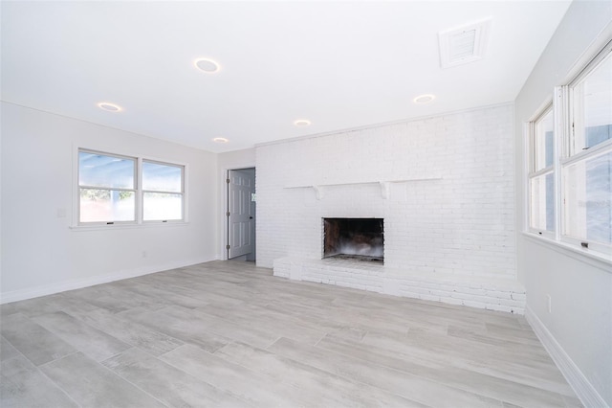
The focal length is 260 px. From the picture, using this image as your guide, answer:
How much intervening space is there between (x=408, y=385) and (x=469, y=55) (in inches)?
105

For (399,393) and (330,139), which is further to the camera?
(330,139)

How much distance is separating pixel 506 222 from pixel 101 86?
503 centimetres

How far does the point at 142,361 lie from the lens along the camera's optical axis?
199 cm

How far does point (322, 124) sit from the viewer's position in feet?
13.5

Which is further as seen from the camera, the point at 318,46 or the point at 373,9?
the point at 318,46

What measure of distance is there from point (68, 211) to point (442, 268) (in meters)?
5.46

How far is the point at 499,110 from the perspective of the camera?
333 cm

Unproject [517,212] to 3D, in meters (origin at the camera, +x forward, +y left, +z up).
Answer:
(3.13, -2.54, -0.10)

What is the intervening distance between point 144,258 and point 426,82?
5.22 metres

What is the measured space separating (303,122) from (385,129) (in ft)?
4.21

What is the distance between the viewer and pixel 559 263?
1935mm

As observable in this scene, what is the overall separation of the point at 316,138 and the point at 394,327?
327cm

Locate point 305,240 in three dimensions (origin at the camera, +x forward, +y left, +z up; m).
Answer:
(4.82, 0.01, -0.68)

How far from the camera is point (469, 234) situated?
3492mm

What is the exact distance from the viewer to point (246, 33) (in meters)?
2.01

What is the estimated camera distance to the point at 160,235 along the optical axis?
5031 mm

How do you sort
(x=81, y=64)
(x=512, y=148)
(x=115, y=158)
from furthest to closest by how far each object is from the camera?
1. (x=115, y=158)
2. (x=512, y=148)
3. (x=81, y=64)

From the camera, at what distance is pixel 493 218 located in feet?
11.0

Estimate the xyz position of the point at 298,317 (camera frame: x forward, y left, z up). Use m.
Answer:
(2.81, 0.08, -1.22)

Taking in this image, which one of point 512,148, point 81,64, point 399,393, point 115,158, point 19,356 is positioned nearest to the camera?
point 399,393

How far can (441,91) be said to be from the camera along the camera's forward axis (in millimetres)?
2963
